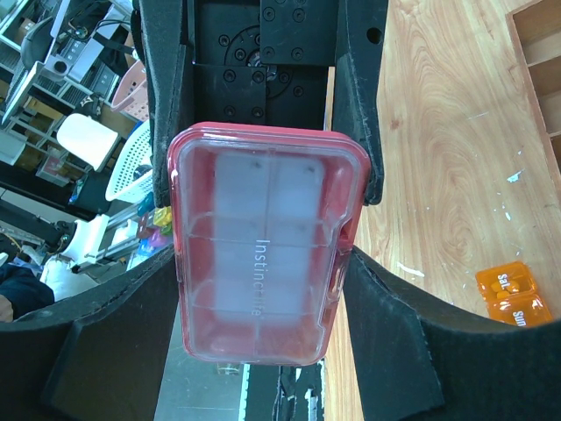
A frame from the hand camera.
Q: Determine the distance from the spot at pixel (218, 354) to the pink box at (254, 254).
A: 2.7 cm
B: 5.6 cm
A: B
Q: How far away does the spot at pixel (57, 108) sit from the point where this was shot?
A: 404.2 cm
B: 195.2 cm
A: A
Q: How much farther from the camera is the spot at pixel (394, 238) than the pink box at (254, 254)?
A: 16.8 cm
B: 42.9 cm
C: 26.9 cm
D: 10.5 cm
A: C
Q: camera to the spot at pixel (216, 332) distance pls
A: 14.3 cm
B: 30.7 cm
A: A
Q: Which is farther out, the spot at pixel (218, 354) or the spot at pixel (88, 132)?
A: the spot at pixel (218, 354)
B: the spot at pixel (88, 132)
A: B
Q: Say the depth of the spot at pixel (188, 203).
A: 5.8 cm
B: 22.4 cm
C: 11.4 cm
A: C
